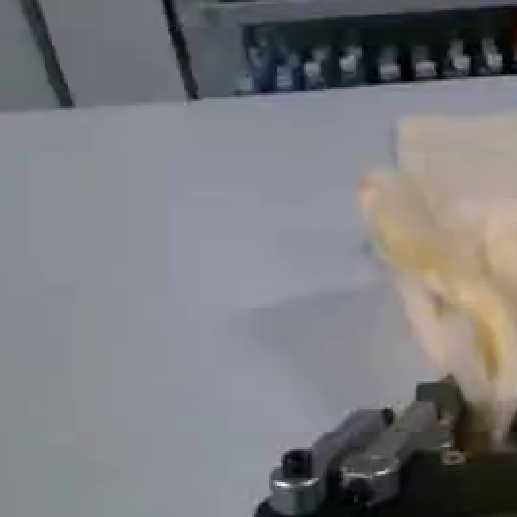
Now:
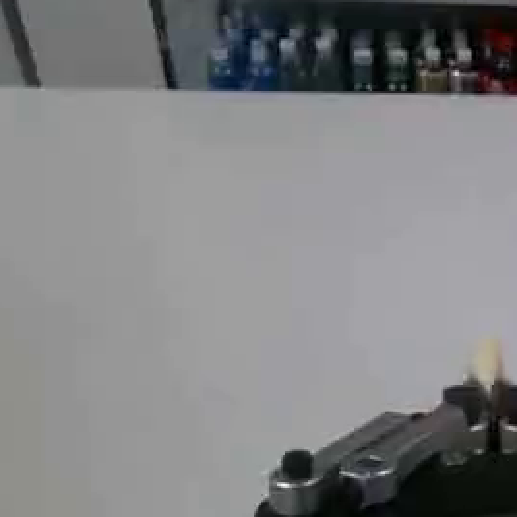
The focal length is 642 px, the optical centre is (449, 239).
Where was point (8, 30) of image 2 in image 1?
[52, 84]
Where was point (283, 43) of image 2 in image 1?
[308, 66]
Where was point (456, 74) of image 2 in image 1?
hidden
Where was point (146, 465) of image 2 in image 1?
out of view
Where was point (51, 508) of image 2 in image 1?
out of view
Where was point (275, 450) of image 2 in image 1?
[239, 496]
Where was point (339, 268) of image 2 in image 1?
[336, 268]
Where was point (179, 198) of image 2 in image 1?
[161, 207]
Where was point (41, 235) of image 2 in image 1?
[4, 257]
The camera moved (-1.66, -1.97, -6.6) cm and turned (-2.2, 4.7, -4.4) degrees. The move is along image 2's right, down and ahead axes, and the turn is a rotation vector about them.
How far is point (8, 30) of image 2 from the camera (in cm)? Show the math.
Match in image 1: (52, 84)
Lens distortion: too large to triangulate
Depth by eye ≈ 181.3 cm
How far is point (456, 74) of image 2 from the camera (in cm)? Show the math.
Match in image 1: hidden, so can't triangulate
Depth by eye ≈ 133.9 cm
